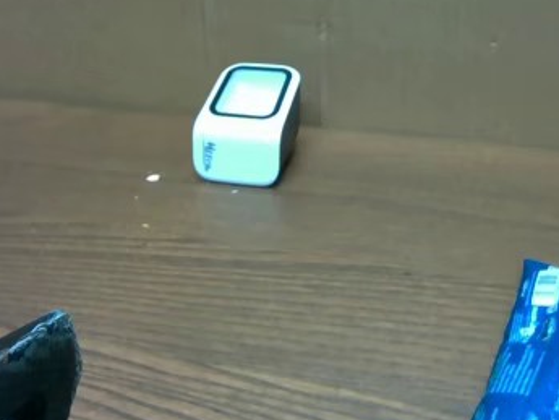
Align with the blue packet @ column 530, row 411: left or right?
Right.
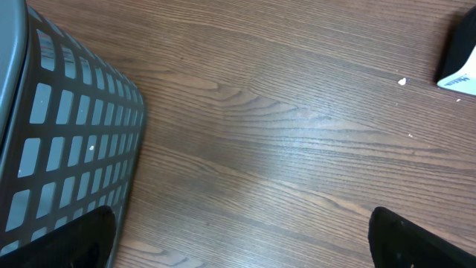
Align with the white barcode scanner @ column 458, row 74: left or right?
Right.
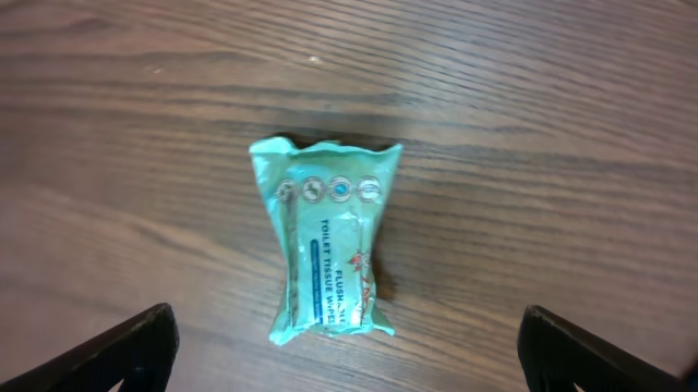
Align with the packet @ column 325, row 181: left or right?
Left.
